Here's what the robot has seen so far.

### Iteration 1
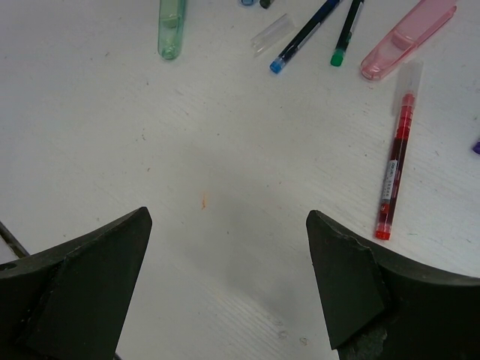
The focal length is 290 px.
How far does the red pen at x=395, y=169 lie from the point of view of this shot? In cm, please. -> Roughly 21.2 centimetres

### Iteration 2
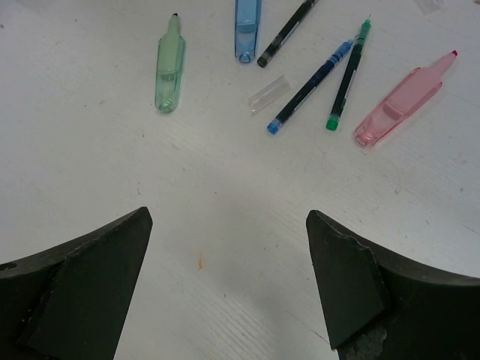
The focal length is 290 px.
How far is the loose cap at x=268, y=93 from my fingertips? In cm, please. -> Roughly 16.0 centimetres
